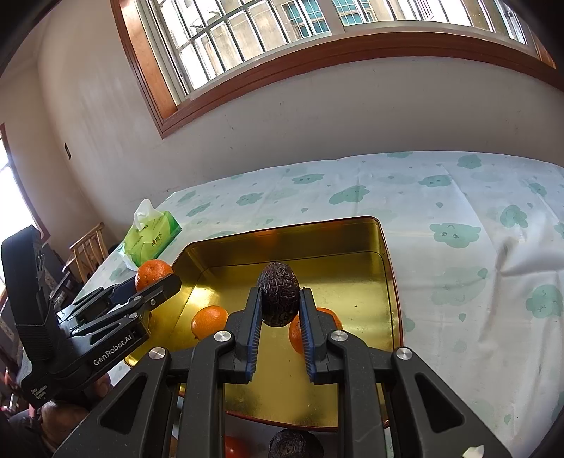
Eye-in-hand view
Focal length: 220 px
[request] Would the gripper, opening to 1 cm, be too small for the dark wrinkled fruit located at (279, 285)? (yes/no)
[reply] Yes.
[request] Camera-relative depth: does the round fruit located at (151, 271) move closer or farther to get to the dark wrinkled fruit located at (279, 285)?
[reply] Closer.
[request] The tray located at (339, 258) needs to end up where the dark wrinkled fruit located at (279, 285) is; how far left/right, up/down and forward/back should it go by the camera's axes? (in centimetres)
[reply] Left 7 cm, down 0 cm, back 12 cm.
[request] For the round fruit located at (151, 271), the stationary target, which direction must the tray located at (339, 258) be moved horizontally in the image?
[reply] Left.
